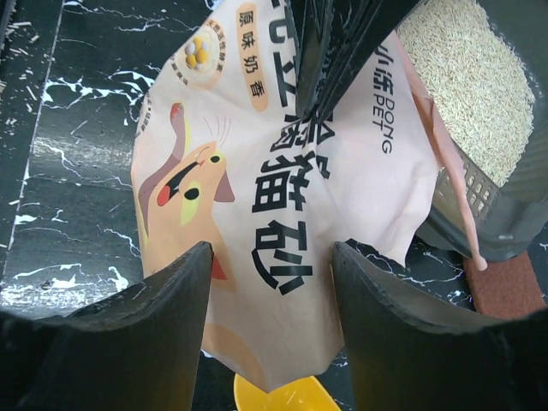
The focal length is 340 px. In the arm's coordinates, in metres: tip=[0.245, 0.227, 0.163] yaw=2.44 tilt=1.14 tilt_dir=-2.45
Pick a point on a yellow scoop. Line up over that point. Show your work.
Yellow scoop: at (282, 398)
Where the gripper would land: (273, 252)
Error right in the picture: about 0.058 m
Error up in the picture: about -0.104 m
Picture right, in the arm's axes = (cos(yaw), sin(yaw)) = (cos(2.44), sin(2.44)) = (-0.764, 0.645)
Picture up, in the arm's axes = (-sin(yaw), cos(yaw)) = (-0.645, -0.764)
Move = error right * picture right + error up * picture up = 0.058 * (-0.764, 0.645) + (-0.104) * (-0.645, -0.764) = (0.023, 0.117) m
Goal = tip + move = (0.245, 0.227) + (0.023, 0.117) = (0.268, 0.344) m
Distance to move = sqrt(0.023^2 + 0.117^2) = 0.119 m
Already lined up (within 0.02 m)? 0.119 >= 0.02, so no
